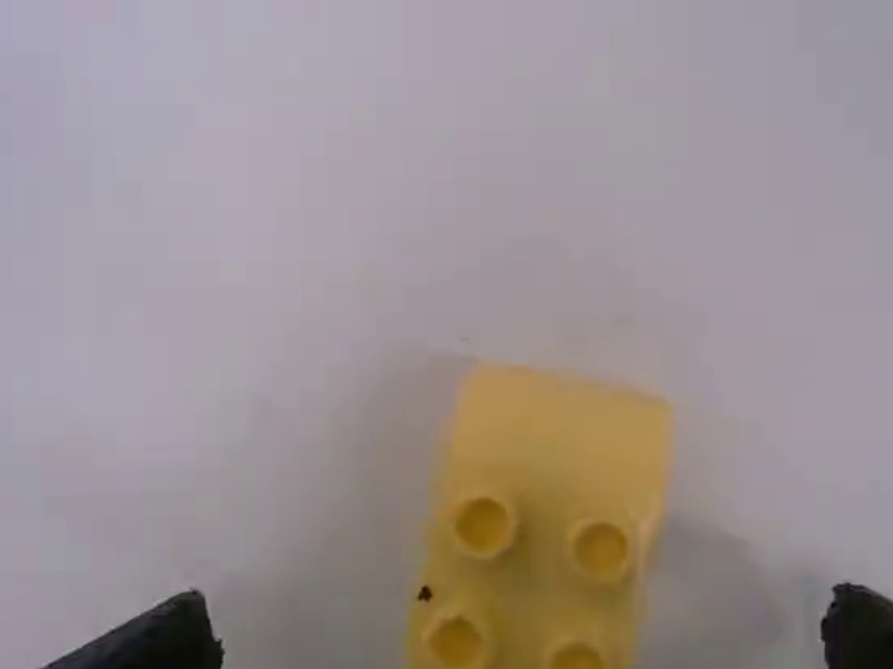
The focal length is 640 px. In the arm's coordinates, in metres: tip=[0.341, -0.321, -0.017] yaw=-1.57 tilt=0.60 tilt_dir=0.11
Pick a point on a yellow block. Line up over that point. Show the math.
Yellow block: at (537, 545)
Where the gripper would land: (529, 607)
Offset right in the image ≈ 0.003 m
Offset up in the image ≈ 0.012 m
Image right, in the arm's axes = (cos(yaw), sin(yaw)) = (cos(-1.57), sin(-1.57)) = (0.001, -1.000)
Image up, in the arm's axes = (-sin(yaw), cos(yaw)) = (1.000, 0.001)
Move = offset right · image right + offset up · image up = 0.003 · (0.001, -1.000) + 0.012 · (1.000, 0.001) = (0.012, -0.003) m
New position = tip + move = (0.341, -0.321) + (0.012, -0.003) = (0.353, -0.324) m
Distance to move = √(0.012² + (-0.003)²) = 0.012 m
Lined up before moving (within 0.02 m)? 0.012 < 0.02, so yes
